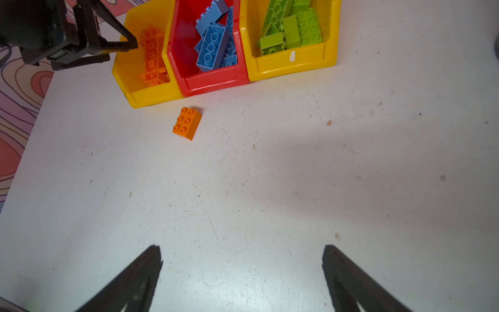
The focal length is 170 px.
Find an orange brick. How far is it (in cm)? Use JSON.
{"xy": [189, 118], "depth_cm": 30.1}
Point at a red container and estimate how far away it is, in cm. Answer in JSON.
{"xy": [196, 82], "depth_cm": 29.0}
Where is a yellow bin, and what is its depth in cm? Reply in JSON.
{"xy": [314, 56], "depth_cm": 23.4}
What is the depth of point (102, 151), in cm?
38.6
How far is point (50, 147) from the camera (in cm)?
46.3
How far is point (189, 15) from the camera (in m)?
0.323
